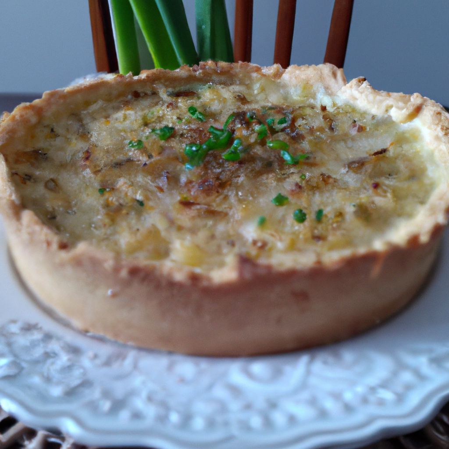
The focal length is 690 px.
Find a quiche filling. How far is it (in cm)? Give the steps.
Position in the image: (222, 175)
Opposite edges: (12, 172), (436, 178)
Size in pixels = √((436 - 12)² + (178 - 172)²) = 424 px
True size ≈ 21.0 cm
Distance from the camera = focal length × true size / size in pixels = 690 × 21.0 / 424 = 34.2 cm
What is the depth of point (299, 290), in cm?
28.8
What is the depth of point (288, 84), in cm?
41.4
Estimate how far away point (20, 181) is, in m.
0.34
